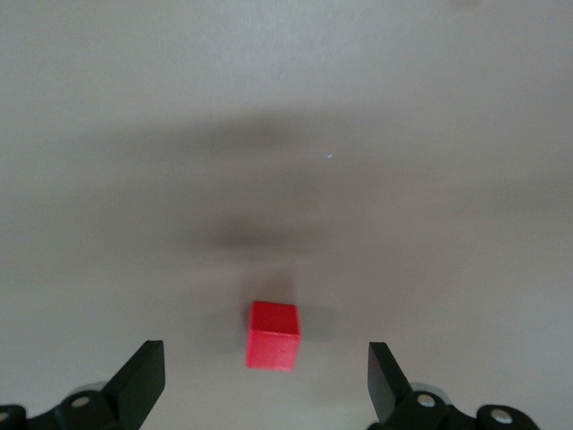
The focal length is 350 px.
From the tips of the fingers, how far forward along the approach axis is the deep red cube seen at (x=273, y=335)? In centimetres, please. Approximately 16.0 centimetres
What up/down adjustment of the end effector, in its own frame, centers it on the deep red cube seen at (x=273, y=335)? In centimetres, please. Down by 6.3 centimetres
